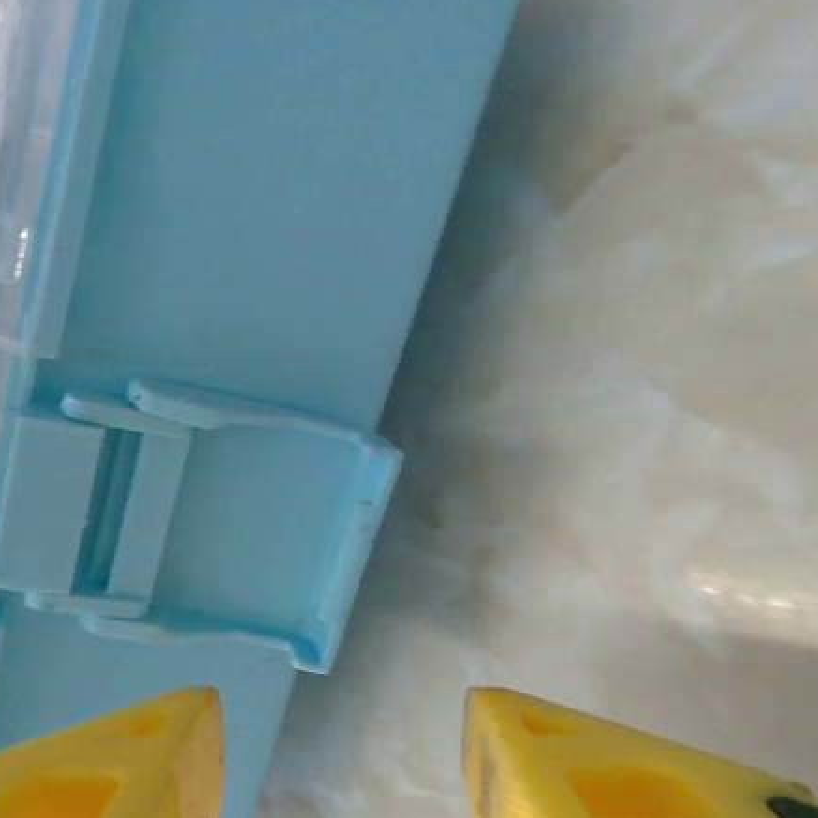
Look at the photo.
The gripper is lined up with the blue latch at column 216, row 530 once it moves 22 mm to the left and 2 mm up.
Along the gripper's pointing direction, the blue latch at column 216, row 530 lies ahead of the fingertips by 42 mm.
